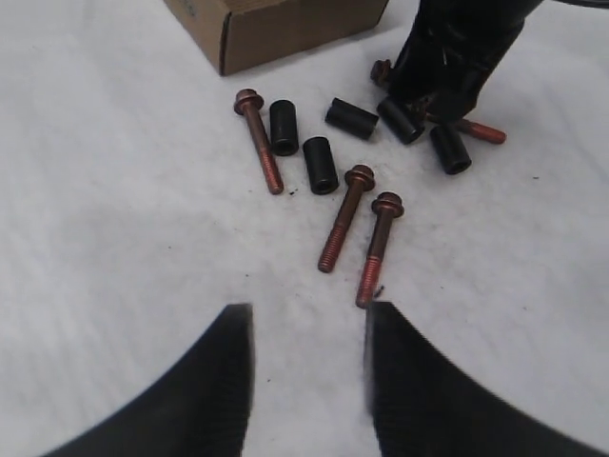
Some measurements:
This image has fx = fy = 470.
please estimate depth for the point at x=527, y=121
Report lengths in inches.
15.2
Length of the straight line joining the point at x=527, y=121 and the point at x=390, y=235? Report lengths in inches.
7.1
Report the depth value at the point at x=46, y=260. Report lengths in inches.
9.3
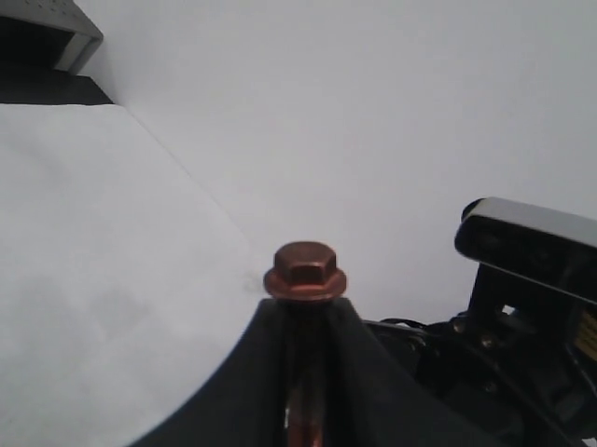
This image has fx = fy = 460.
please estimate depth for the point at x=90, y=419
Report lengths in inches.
14.3
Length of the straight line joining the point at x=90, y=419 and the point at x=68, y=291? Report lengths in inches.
4.7
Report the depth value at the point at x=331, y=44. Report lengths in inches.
22.2
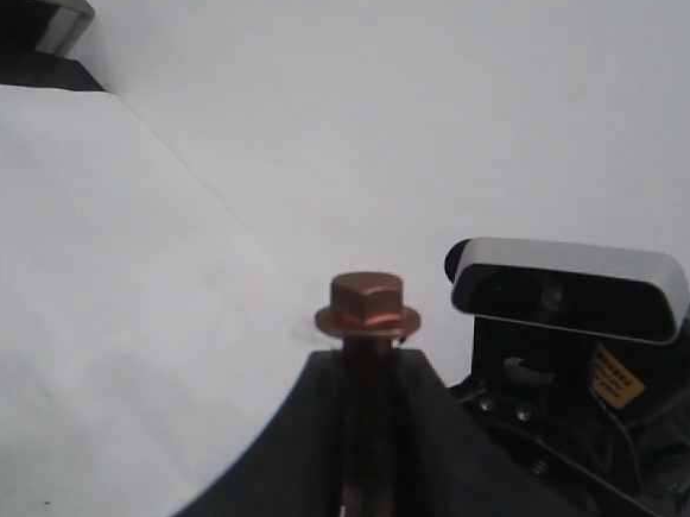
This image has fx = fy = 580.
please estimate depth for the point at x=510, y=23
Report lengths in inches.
22.4
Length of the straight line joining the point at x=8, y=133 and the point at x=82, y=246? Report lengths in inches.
5.1
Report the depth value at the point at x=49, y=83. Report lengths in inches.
24.7
